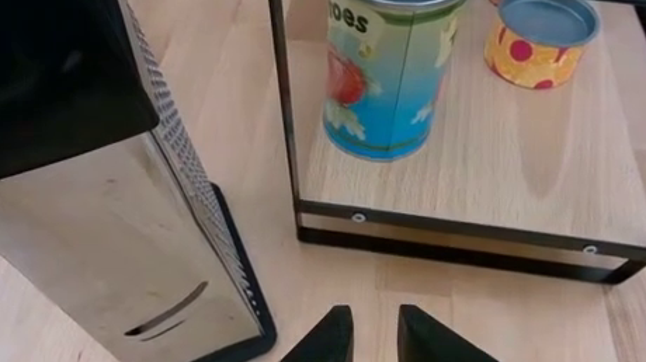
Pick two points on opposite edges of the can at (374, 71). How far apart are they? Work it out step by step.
True size ≈ 5.5 cm
Edges: (329, 69), (443, 74)
Apparent size = √((443 - 329)² + (74 - 69)²) = 114 px
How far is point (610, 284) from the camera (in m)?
0.28
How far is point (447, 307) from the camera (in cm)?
27.1
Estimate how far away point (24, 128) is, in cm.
9.2
